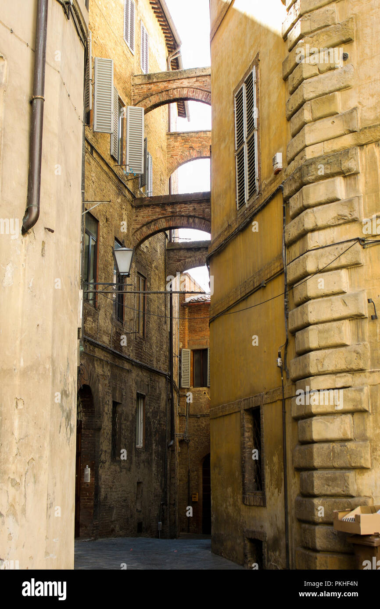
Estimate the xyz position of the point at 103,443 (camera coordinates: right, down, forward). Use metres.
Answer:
(-1.99, 3.22, 15.68)

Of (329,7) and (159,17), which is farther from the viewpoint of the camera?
(159,17)

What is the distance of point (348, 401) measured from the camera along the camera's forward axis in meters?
7.23

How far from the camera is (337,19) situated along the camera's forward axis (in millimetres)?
8172

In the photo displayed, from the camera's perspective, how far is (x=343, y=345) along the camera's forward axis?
24.2 ft

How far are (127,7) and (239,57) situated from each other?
963 centimetres

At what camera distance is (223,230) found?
12.4m

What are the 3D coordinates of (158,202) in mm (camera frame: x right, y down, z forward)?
(-884, -2875, 19141)

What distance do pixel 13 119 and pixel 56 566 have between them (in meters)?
4.03

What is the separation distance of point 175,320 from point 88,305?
11.1m

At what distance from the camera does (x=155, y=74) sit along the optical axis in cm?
1956

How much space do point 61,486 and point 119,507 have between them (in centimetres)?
1061

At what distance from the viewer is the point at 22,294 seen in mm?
5781

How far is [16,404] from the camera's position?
555cm

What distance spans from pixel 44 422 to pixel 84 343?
28.2 feet

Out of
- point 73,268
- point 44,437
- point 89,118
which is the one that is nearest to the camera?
point 44,437

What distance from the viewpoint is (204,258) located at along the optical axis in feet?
77.9

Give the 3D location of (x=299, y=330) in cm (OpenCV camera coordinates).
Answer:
(130, 31, 809)

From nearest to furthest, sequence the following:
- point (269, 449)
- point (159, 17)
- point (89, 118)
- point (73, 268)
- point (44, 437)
point (44, 437)
point (73, 268)
point (269, 449)
point (89, 118)
point (159, 17)

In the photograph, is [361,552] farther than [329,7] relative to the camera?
No

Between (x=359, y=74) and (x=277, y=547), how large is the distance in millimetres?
5895

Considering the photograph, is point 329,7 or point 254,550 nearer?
point 329,7

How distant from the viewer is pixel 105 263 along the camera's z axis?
649 inches
